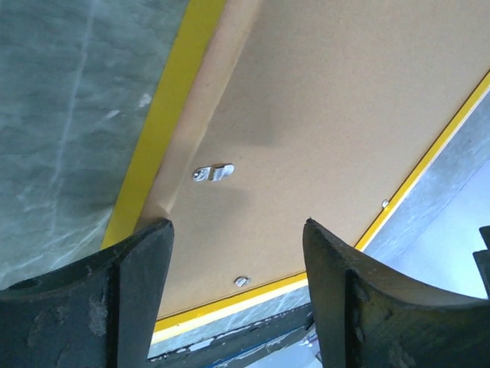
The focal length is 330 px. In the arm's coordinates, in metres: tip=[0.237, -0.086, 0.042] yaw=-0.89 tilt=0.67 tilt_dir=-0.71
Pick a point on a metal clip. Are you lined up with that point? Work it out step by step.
Metal clip: pixel (213, 173)
Going straight down, the gripper lands at: (199, 186)
Error right in the image ≈ 0.009 m
Error up in the image ≈ 0.006 m
Image right, in the arm's axes = (cos(yaw), sin(yaw)) = (cos(-0.89), sin(-0.89)) = (0.629, -0.777)
Image up, in the arm's axes = (-sin(yaw), cos(yaw)) = (0.777, 0.629)
Move = error right · image right + error up · image up = 0.009 · (0.629, -0.777) + 0.006 · (0.777, 0.629) = (0.010, -0.003) m
Target = tip + move = (0.237, -0.086) + (0.010, -0.003) = (0.247, -0.089) m
Length of the move = √(0.010² + (-0.003)²) = 0.010 m
Lined up (within 0.02 m)? 0.010 < 0.02, so yes
